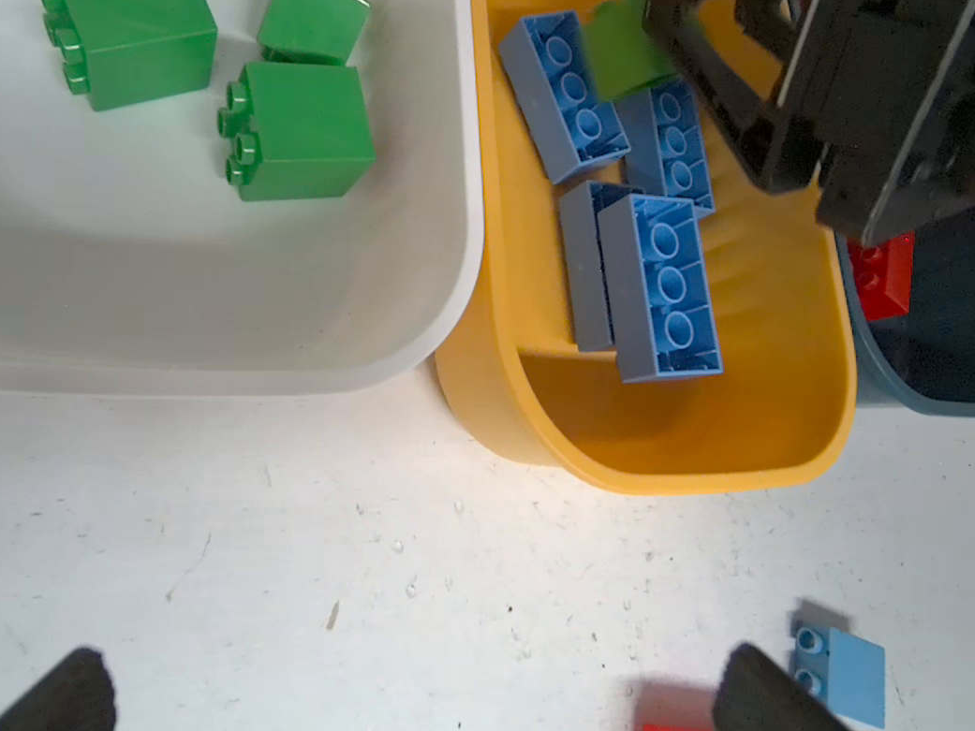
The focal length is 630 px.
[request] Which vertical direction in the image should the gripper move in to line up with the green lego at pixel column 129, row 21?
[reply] up
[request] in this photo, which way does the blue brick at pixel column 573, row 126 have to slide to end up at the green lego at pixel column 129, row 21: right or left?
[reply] left
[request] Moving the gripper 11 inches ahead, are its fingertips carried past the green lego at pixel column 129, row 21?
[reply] Yep.
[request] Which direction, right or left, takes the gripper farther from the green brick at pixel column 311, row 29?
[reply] right
